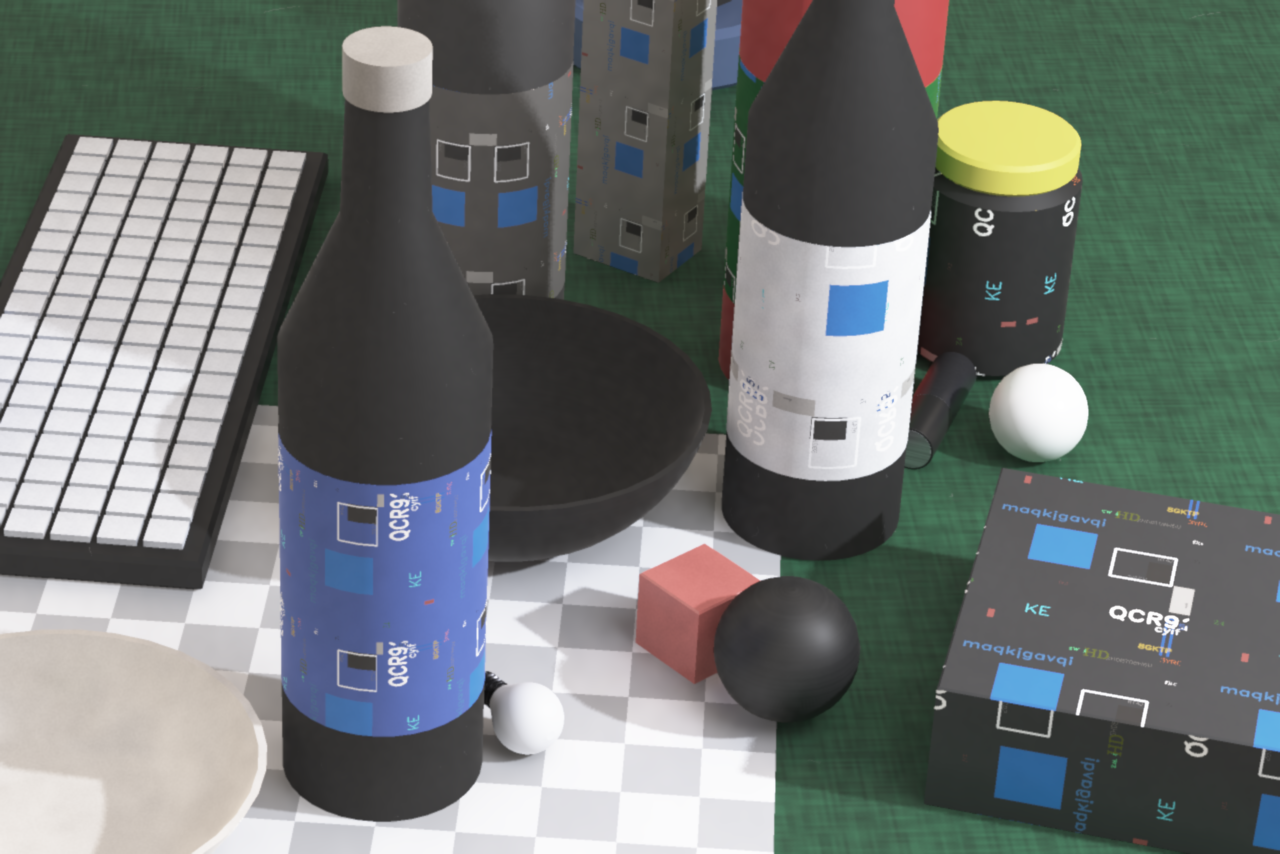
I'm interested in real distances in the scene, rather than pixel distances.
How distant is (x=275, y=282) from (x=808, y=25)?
34.8 cm

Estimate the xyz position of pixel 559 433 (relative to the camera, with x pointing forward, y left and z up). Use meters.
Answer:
(1.509, 0.035, -0.003)

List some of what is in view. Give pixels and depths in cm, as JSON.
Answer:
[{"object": "cube", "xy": [687, 608], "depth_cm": 136.1}, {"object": "jar", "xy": [1000, 236], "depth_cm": 153.6}]

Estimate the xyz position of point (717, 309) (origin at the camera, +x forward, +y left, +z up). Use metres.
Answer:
(1.625, -0.036, 0.055)

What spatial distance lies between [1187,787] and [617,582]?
0.874 ft

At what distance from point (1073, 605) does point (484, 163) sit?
1.087ft

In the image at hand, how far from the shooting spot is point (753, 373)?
142.0 centimetres

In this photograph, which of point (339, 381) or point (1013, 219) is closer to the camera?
point (339, 381)

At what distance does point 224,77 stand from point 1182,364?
0.528 metres

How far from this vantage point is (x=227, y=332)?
1.553 m

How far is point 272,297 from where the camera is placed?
1.586 metres

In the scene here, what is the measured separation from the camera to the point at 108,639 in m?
1.319

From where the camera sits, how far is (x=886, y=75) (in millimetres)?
1350

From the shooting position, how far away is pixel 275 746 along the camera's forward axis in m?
1.330

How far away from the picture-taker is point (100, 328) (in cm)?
155.1

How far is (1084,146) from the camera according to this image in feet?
5.840

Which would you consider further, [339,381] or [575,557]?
[575,557]

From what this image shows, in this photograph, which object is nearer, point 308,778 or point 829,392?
point 308,778
